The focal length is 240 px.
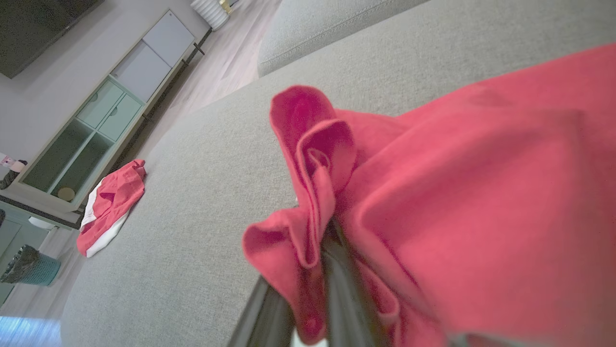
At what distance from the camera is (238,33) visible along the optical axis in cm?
219.8

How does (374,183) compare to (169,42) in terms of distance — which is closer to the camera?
(374,183)

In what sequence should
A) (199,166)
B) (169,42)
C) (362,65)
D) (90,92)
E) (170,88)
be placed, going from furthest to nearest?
(170,88) → (169,42) → (90,92) → (199,166) → (362,65)

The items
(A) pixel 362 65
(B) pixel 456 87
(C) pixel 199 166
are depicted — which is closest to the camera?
(B) pixel 456 87

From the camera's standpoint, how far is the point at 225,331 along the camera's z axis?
167 millimetres

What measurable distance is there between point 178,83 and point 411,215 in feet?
9.979

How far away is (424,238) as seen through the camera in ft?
0.282

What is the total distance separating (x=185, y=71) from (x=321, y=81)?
2.988 meters

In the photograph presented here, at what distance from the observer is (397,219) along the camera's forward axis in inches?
3.50

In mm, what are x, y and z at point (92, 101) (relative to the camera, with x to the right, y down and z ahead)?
(-1590, -674, 1684)

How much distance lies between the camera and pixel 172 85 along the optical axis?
8.477 feet

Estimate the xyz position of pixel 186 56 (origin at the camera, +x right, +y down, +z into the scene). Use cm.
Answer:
(-134.4, -149.6, 255.8)

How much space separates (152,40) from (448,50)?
273.1 cm

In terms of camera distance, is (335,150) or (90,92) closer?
(335,150)

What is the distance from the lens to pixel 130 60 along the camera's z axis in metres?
1.909

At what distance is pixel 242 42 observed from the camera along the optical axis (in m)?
2.001

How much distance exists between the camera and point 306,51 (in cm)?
47.0

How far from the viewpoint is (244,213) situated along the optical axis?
210 millimetres

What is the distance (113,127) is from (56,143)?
0.380 meters

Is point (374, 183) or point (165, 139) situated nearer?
point (374, 183)

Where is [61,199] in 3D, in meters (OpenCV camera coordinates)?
(-1.722, 0.044, 1.582)

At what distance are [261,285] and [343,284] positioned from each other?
0.024 meters

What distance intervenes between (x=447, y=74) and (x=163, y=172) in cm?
39.7
